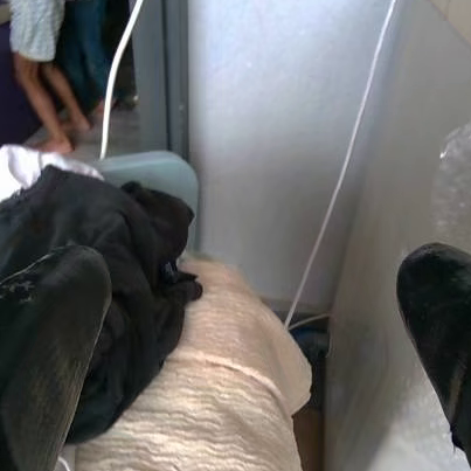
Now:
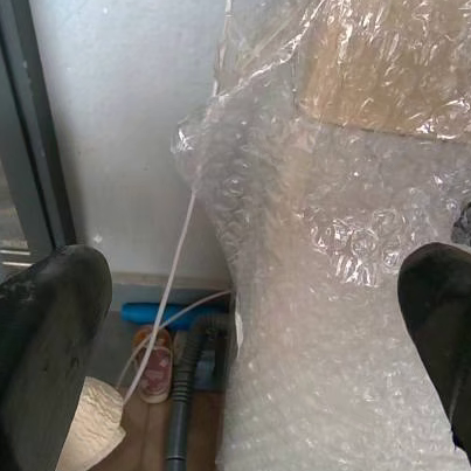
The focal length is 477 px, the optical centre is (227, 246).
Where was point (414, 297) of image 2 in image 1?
on the gripper
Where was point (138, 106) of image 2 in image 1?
[265, 143]
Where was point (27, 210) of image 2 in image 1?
hidden
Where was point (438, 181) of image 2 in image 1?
out of view
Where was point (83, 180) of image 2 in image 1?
[208, 206]
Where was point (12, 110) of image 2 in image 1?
[161, 144]
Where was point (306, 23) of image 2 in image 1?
out of view
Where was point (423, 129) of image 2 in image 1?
out of view
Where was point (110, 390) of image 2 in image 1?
[303, 356]
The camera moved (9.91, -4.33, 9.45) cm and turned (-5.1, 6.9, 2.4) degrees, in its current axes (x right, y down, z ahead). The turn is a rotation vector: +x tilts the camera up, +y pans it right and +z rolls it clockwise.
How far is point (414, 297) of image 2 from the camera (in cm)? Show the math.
Match in image 1: it moves with the camera, so can't triangulate
Estimated depth ~ 9.4 cm
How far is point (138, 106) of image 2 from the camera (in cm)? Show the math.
Match in image 1: (265, 143)
Lens distortion: small
With the camera's turn undone = (265, 143) rotated by (5.1, -6.9, -2.4) degrees = (202, 97)
Parallax in x = 202 - 138 = 64 px
Pixels from centre = 202 - 227 = -25 px
Depth = (focal length * move right - pixels from centre * move ahead) / parallax = (477 * 9.91 - (-25) * 9.45) / 64 = (4727.07 - (-236.25)) / 64 = 4963.32 / 64 = 77.6 cm
